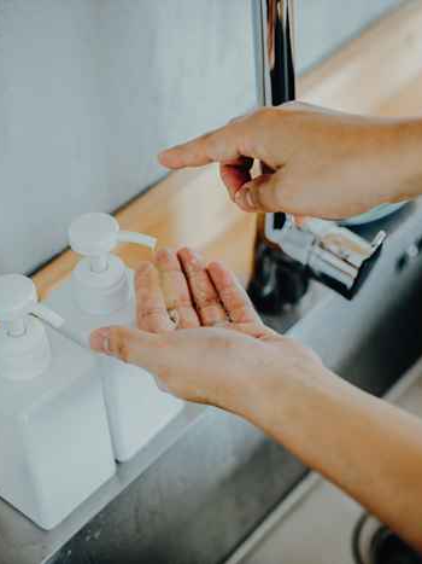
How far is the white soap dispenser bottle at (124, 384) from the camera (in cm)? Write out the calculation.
Opposite edges: (91, 212), (132, 457)
Physical size ≈ 17.5 cm
Apparent size = √((132 − 91)² + (457 − 212)²) = 248 px
Focal length ≈ 910 px
Depth = focal length × physical size ÷ apparent size = 910 × 17.5 ÷ 248 = 64.2 cm
